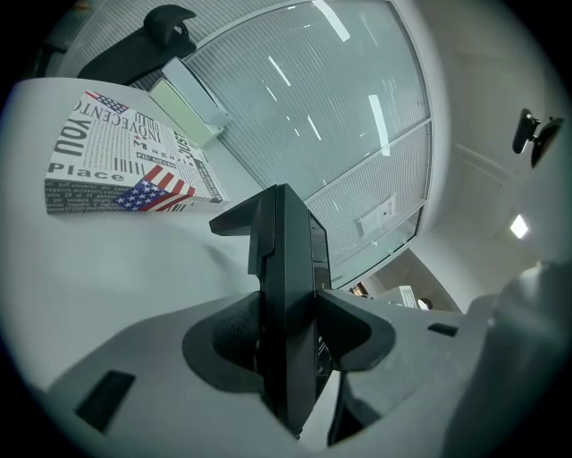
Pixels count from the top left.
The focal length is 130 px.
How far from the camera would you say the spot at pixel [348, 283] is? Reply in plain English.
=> The camera is 217.6 centimetres from the spot at pixel [348, 283].
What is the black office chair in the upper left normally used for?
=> A chair is normally used for sitting on.
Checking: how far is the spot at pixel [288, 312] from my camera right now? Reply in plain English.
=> Somewhere near 9.0 centimetres.
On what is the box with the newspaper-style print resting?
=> The printed box is resting on the white table.
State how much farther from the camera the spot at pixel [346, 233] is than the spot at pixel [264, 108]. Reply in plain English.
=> Around 73.1 centimetres, I think.
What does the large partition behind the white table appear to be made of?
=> The partition appears to be made of glass panels set in a light-coloured frame.
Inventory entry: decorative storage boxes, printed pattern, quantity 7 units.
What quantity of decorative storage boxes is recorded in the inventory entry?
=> The inventory entry records a quantity of 7 units.
